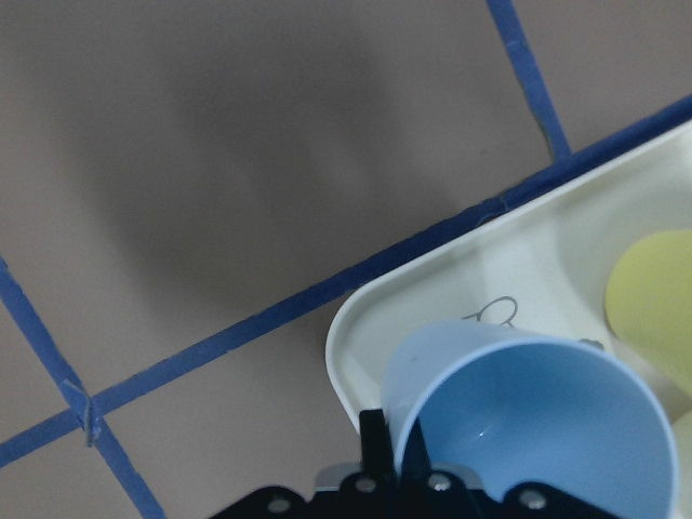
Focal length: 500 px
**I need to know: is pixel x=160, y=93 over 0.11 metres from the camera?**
yes

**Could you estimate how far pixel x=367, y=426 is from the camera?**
Around 14.5 centimetres.

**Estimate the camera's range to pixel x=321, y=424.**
22.6 centimetres.

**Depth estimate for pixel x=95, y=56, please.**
Pixel x=95, y=56 sits about 19.6 centimetres away.

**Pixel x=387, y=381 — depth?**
I'd say 19.3 centimetres.

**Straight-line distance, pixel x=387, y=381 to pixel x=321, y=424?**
Estimated: 5.1 centimetres.

